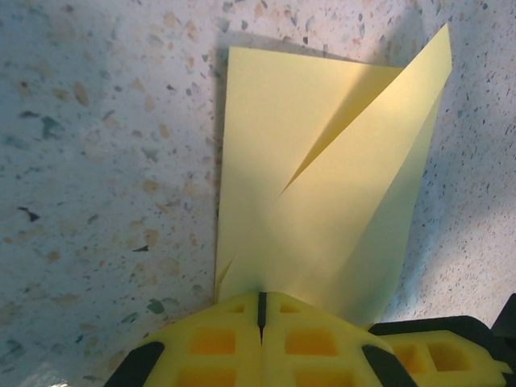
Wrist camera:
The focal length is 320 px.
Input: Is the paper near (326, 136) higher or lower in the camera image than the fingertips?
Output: higher
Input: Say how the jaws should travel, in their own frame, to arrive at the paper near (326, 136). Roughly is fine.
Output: 18 millimeters to the right; 47 millimeters up; 18 millimeters forward
